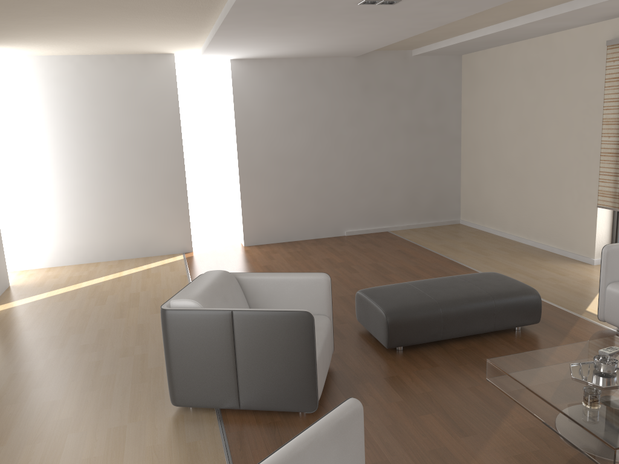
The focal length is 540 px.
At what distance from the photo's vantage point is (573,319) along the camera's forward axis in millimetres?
4333

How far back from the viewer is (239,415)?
3.15m

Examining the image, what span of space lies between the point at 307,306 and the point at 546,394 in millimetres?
1588

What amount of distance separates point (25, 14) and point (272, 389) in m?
3.47

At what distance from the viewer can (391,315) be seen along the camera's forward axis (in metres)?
3.77

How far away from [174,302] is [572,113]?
492 cm

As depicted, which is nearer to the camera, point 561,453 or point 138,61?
point 561,453

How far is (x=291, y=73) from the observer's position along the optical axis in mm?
7233

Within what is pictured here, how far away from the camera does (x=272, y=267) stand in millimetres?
6315

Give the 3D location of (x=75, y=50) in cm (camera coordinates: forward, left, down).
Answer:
(613, 268, -208)

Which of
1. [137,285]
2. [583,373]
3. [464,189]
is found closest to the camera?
[583,373]

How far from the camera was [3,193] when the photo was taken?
655 cm

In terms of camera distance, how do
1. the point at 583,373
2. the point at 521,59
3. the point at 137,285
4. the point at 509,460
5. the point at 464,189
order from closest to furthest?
the point at 509,460 < the point at 583,373 < the point at 137,285 < the point at 521,59 < the point at 464,189

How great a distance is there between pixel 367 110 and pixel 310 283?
4.58 m

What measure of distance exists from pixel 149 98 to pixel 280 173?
195 centimetres

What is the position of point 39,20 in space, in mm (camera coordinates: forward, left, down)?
(4443, 2237, -1751)

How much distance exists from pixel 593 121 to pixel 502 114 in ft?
5.13

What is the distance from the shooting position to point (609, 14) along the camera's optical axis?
16.5 feet

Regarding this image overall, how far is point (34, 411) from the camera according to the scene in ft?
10.9

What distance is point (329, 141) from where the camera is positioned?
7.55 m

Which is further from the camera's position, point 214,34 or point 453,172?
point 453,172

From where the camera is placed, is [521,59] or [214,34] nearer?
[214,34]

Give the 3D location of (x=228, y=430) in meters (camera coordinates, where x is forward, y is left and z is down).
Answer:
(3.00, 0.45, 1.11)
